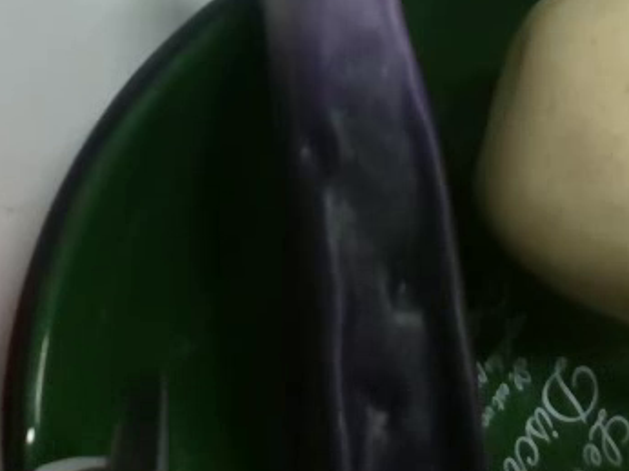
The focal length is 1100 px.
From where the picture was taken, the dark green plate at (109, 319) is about 219 mm away.
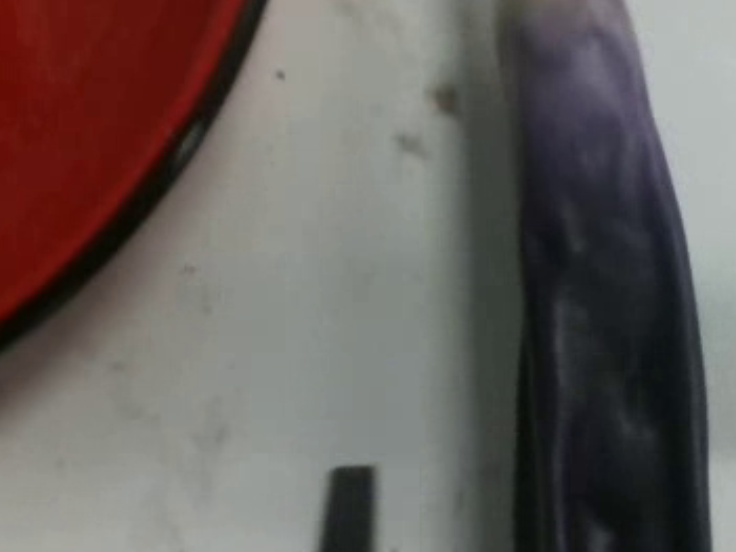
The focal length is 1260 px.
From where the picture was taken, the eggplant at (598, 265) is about 218 mm away.
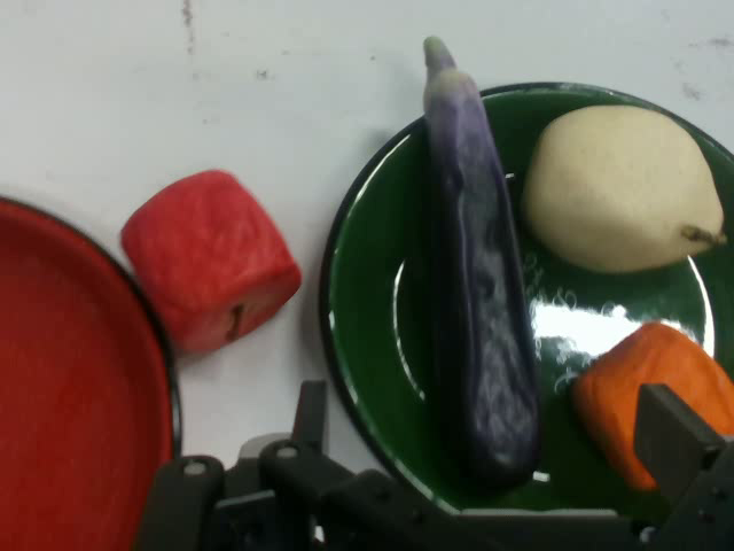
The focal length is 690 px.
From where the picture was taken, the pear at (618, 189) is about 293 mm away.
